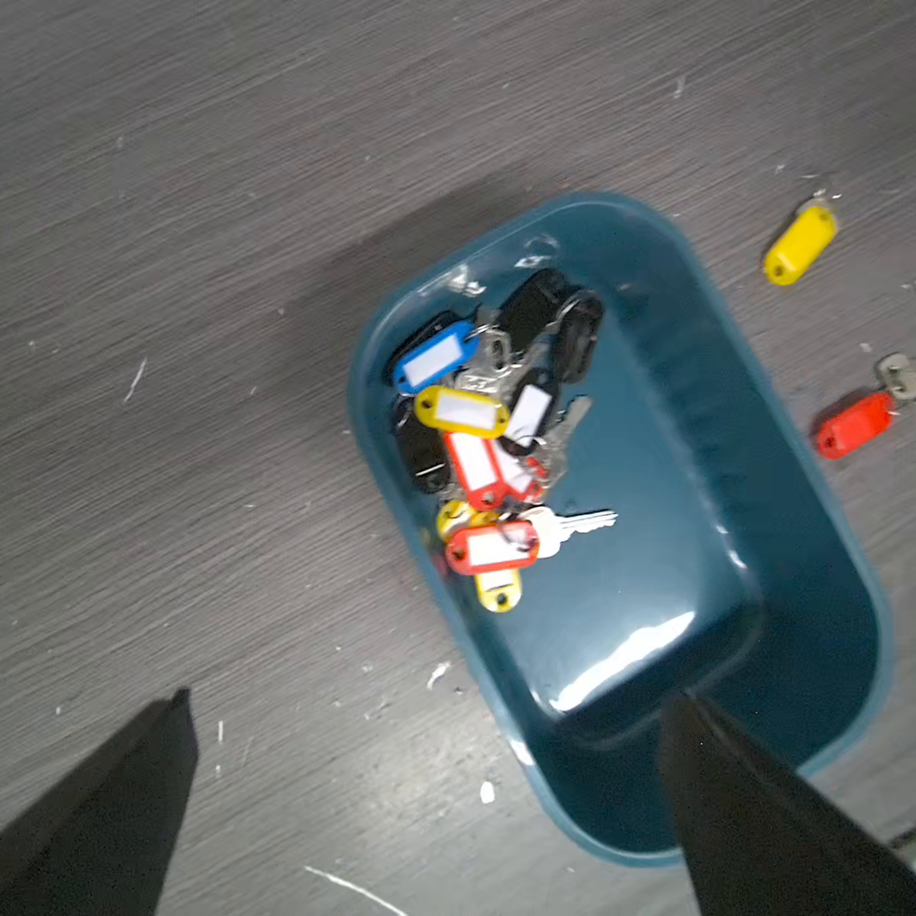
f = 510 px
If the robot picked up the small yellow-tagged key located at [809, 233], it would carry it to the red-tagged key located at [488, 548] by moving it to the left in the frame.
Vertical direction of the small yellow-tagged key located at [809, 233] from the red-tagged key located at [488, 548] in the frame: up
